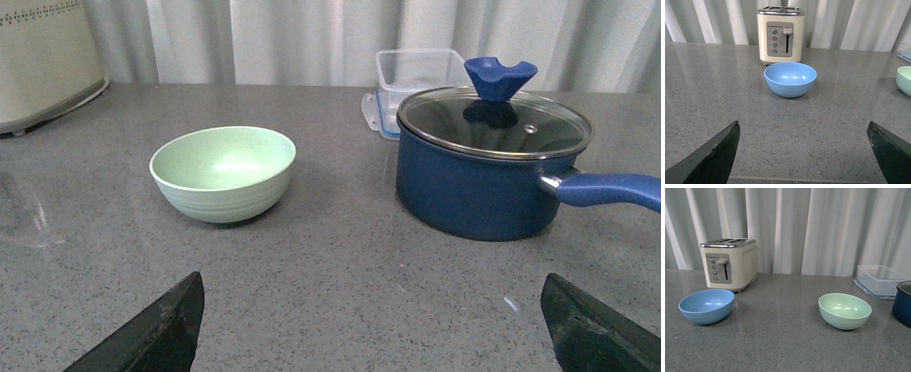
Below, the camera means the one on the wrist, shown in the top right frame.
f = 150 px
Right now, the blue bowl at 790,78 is 35.9cm from the gripper tips.
